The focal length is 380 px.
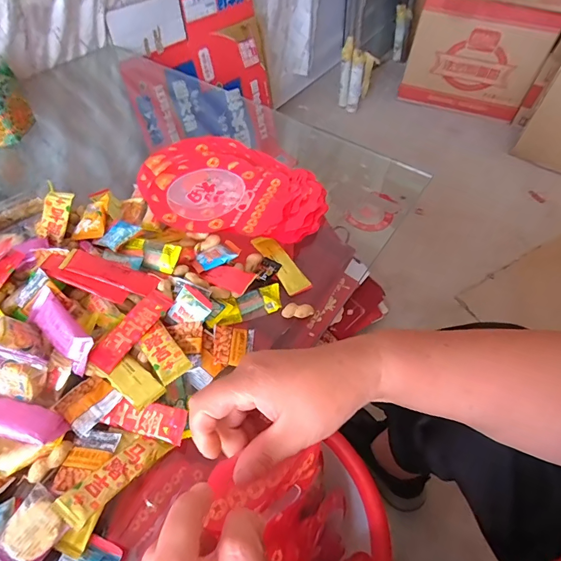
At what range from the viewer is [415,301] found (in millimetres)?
1062

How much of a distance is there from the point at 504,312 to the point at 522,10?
0.936 m

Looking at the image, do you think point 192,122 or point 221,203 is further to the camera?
point 192,122

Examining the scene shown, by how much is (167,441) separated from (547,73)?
1.605 meters

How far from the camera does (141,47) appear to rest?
36.04 inches

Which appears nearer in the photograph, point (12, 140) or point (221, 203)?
point (221, 203)

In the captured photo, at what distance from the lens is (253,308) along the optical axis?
467 mm

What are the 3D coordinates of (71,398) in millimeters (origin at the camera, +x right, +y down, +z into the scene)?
(-212, 120, 375)

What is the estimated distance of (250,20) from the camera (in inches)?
45.63

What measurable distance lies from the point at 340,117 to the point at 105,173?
1033 mm

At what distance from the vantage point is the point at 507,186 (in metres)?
1.324

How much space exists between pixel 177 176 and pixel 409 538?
0.769 metres

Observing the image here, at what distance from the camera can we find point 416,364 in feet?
0.910

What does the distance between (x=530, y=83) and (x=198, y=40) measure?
114.6cm

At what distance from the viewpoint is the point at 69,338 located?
0.375 meters

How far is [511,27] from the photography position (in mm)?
1270

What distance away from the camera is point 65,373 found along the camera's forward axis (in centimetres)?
37.6

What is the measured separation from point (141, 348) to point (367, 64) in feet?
4.957

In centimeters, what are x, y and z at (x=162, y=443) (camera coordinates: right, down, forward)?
(-11.3, 15.6, 35.4)

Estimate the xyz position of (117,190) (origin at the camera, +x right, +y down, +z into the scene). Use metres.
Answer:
(-0.467, -0.254, 1.087)

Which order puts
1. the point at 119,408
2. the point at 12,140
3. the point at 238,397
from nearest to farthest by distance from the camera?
the point at 238,397, the point at 119,408, the point at 12,140

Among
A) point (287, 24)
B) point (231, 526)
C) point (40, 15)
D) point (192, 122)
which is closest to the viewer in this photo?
point (231, 526)

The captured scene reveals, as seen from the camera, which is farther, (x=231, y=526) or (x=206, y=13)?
(x=206, y=13)
